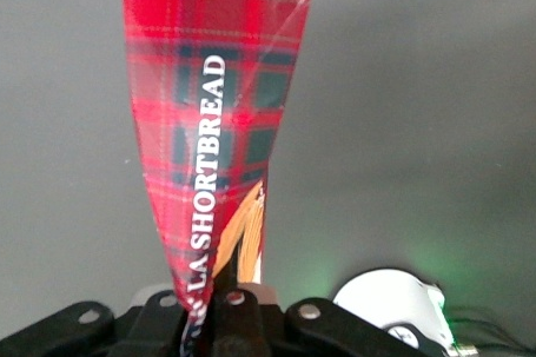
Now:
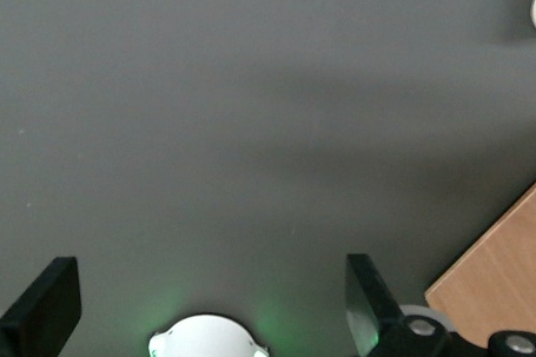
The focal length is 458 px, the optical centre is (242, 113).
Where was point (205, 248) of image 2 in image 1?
[343, 209]
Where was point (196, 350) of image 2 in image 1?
[372, 311]
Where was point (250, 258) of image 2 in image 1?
[391, 203]
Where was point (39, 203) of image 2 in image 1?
hidden
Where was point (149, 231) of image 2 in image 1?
[282, 213]
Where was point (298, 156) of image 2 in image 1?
[409, 82]
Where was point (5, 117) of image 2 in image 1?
[105, 154]
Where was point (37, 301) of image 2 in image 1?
on the gripper
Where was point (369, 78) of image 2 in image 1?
out of view
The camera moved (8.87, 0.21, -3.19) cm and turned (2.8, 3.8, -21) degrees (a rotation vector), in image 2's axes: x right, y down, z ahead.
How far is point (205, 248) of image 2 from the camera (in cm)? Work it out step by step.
Match in image 1: (343, 209)
Lens distortion: small
Without the rotation = (343, 209) rotated by (-2.8, -3.8, 21) degrees = (268, 256)
Parallax in x = 268 - 205 = 63 px
Pixels from centre = 268 - 242 = 26 px
Depth = (focal length · move right - pixels from centre · move ahead) / parallax = (458 · 8.87 - 26 · (-3.19)) / 63 = (4062.46 - (-82.94)) / 63 = 4145.4 / 63 = 65.8 cm
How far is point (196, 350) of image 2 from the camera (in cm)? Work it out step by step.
Match in image 1: (372, 311)
Lens distortion: small
Without the rotation = (372, 311) rotated by (-2.8, -3.8, 21) degrees = (259, 364)
Parallax in x = 259 - 196 = 63 px
Pixels from centre = 259 - 242 = 17 px
Depth = (focal length · move right - pixels from centre · move ahead) / parallax = (458 · 8.87 - 17 · (-3.19)) / 63 = (4062.46 - (-54.23)) / 63 = 4116.69 / 63 = 65.3 cm
